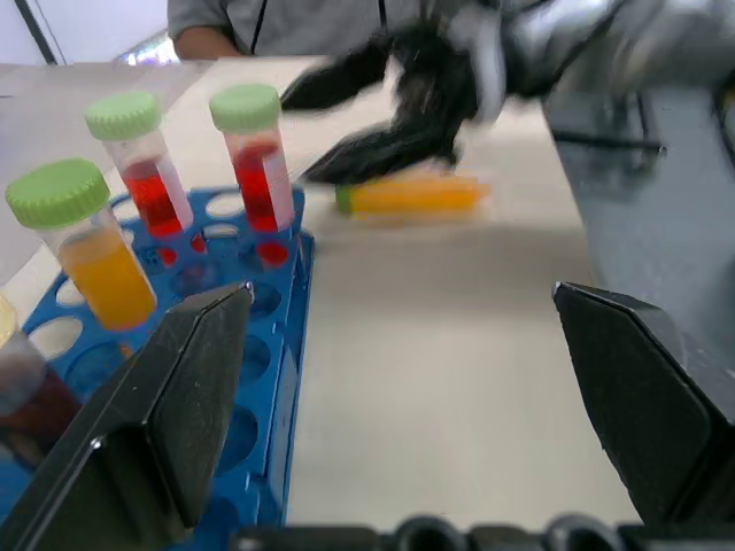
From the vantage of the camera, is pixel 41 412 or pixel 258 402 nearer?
pixel 41 412

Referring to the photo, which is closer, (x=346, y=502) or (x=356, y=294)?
(x=346, y=502)

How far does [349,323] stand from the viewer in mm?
266

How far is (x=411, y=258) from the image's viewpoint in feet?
0.99

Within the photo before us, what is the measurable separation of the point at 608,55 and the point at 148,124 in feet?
0.84

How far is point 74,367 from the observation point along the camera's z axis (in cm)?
19.9

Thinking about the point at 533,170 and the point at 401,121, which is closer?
the point at 401,121

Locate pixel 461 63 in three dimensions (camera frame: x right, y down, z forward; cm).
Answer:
(5.0, -11.4, 24.1)

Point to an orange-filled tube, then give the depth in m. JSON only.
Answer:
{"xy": [414, 193], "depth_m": 0.328}

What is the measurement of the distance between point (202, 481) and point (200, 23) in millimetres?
953

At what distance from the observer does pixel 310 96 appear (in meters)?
0.28

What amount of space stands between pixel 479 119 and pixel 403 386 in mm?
153

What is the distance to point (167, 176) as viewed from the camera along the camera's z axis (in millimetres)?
248

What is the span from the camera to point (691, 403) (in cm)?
6.1

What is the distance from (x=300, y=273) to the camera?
0.908 feet

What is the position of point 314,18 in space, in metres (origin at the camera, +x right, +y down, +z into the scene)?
(-0.088, -0.427, 0.745)

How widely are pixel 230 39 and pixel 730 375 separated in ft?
3.17

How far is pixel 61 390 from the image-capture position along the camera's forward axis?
160 millimetres
